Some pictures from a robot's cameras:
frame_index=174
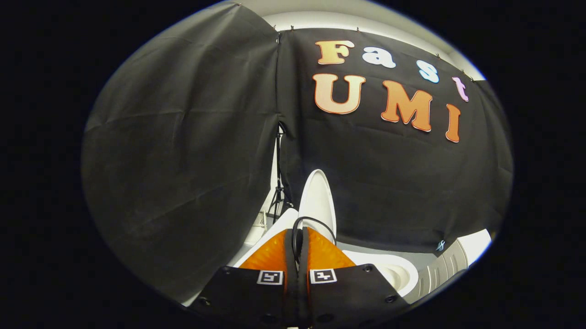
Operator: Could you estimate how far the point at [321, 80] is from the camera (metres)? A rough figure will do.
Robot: 0.92
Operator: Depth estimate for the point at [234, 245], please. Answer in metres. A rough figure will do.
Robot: 0.93
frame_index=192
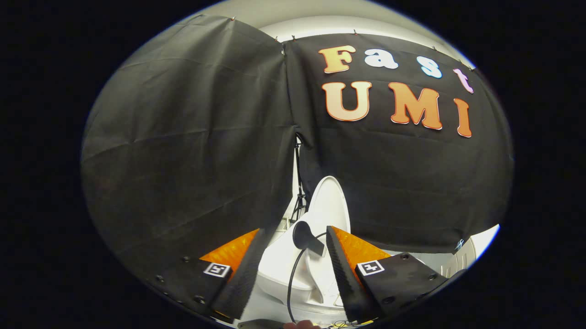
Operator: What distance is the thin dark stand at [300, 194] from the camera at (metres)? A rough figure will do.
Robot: 1.52
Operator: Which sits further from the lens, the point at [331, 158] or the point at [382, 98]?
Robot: point at [331, 158]
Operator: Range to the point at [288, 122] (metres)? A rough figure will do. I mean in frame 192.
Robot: 1.19
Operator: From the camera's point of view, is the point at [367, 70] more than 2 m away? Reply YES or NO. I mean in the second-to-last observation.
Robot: NO
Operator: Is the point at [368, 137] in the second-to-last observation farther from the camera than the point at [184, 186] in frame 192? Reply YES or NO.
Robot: YES
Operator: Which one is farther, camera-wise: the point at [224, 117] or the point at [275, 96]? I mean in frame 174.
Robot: point at [275, 96]
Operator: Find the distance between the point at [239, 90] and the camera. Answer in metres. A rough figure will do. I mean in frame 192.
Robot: 0.71
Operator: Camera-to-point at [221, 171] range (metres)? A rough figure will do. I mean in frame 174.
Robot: 0.75
